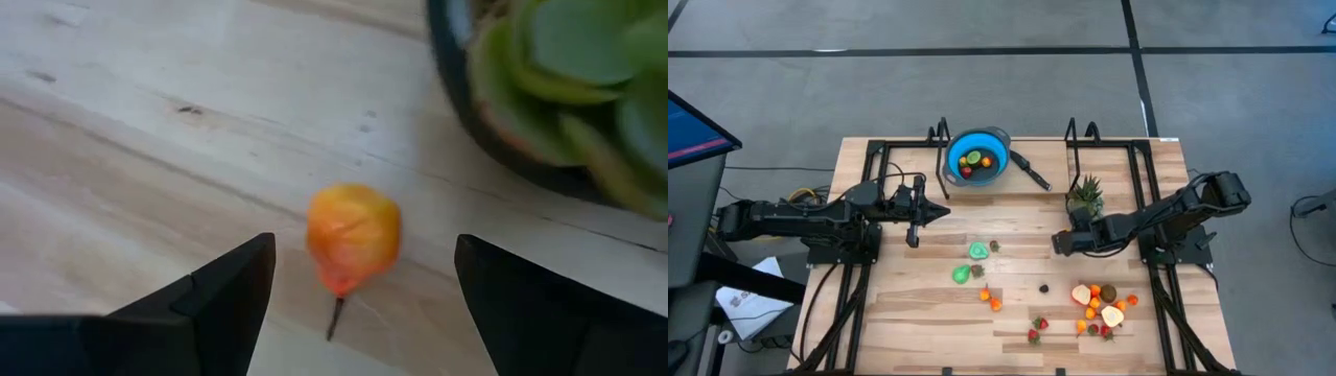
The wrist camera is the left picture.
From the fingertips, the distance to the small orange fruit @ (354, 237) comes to 15 mm.
